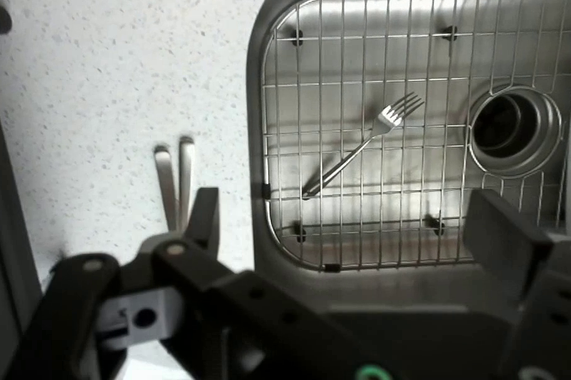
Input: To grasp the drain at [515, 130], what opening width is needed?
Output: 11.5 cm
